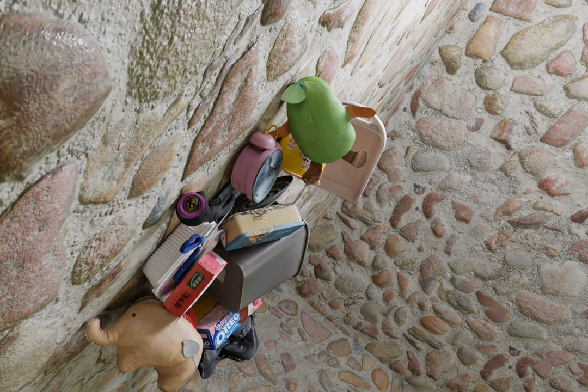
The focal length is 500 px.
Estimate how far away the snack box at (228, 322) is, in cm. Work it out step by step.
Edges: (193, 307), (259, 307)
Physical span across the line of sight ≈ 15.4 cm
Span in pixels = 259 - 193 = 66 px
Distance from the camera = focal length · physical span / span in pixels = 500 · 15.4 / 66 = 116.7 cm
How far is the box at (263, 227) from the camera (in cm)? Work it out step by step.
Edges: (220, 238), (303, 219)
Physical span across the line of sight ≈ 17.8 cm
Span in pixels = √((303 - 220)² + (238 - 219)²) = 85 px
Distance from the camera = focal length · physical span / span in pixels = 500 · 17.8 / 85 = 104.7 cm
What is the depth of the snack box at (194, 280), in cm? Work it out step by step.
Edges: (218, 255), (170, 312)
Physical span across the line of sight ≈ 14.2 cm
Span in pixels = √((218 - 170)² + (312 - 255)²) = 75 px
Distance from the camera = focal length · physical span / span in pixels = 500 · 14.2 / 75 = 94.7 cm
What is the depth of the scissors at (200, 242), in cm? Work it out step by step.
Edges: (226, 211), (176, 283)
Physical span across the line of sight ≈ 16.0 cm
Span in pixels = √((226 - 176)² + (283 - 211)²) = 88 px
Distance from the camera = focal length · physical span / span in pixels = 500 · 16.0 / 88 = 90.9 cm
